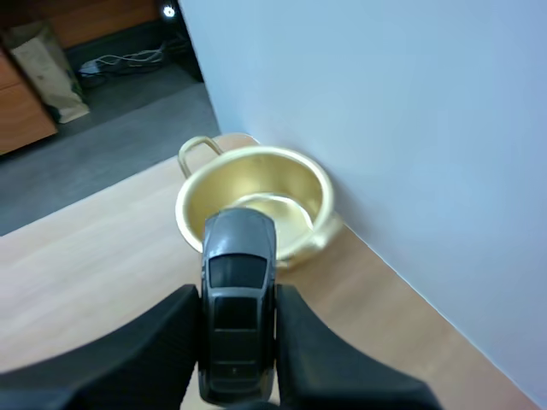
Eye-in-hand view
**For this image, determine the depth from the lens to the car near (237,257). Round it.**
The car near (237,257) sits about 0.11 m away.

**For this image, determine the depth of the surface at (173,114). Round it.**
The surface at (173,114) sits about 1.72 m away.

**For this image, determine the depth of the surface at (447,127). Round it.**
The surface at (447,127) sits about 0.21 m away.

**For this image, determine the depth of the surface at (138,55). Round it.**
The surface at (138,55) sits about 2.02 m away.

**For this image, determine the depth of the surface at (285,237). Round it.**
The surface at (285,237) sits about 0.37 m away.

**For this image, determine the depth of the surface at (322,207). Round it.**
The surface at (322,207) sits about 0.31 m away.

